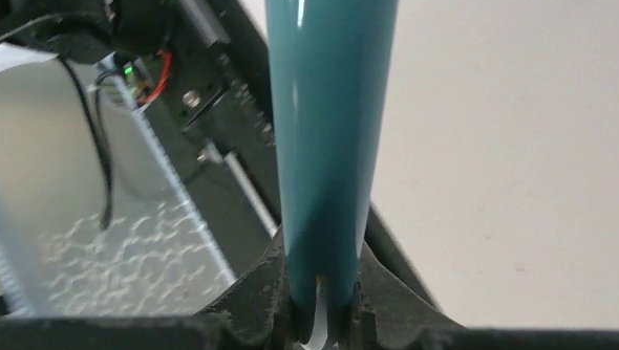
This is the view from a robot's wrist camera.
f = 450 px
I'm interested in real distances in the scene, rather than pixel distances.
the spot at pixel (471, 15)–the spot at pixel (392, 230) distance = 6.6in.
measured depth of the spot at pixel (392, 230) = 13.9in.
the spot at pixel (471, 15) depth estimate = 12.0in.
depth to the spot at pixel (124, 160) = 19.2in.
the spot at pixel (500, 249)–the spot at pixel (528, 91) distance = 4.4in.
